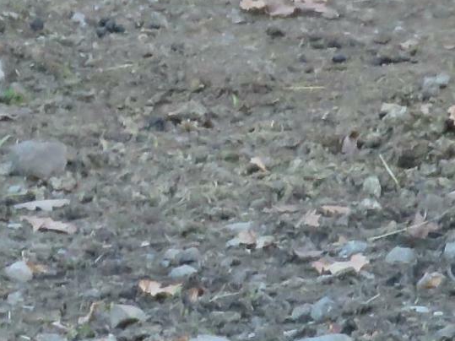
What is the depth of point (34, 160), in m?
21.531
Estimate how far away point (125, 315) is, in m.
17.094
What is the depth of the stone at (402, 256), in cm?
1796.9
